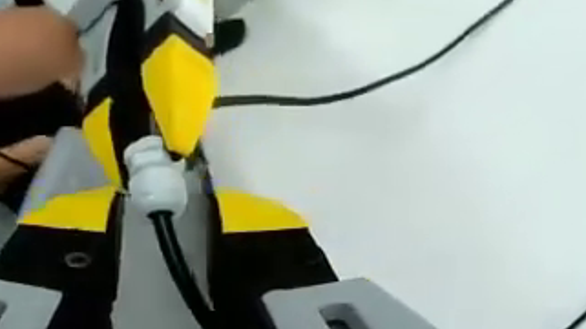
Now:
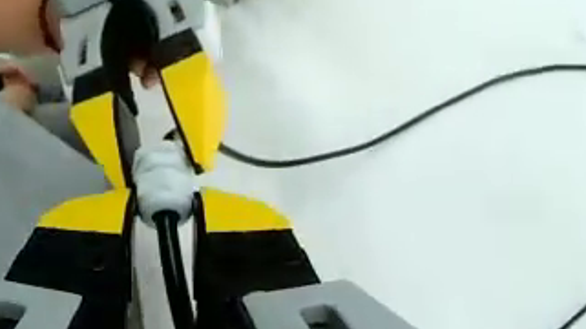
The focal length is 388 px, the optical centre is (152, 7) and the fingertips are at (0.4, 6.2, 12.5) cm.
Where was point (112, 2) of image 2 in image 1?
[116, 5]
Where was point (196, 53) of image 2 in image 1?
[168, 38]
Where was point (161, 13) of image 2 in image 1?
[148, 3]
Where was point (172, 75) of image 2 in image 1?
[148, 67]
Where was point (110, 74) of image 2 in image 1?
[111, 78]
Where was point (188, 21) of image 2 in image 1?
[166, 4]
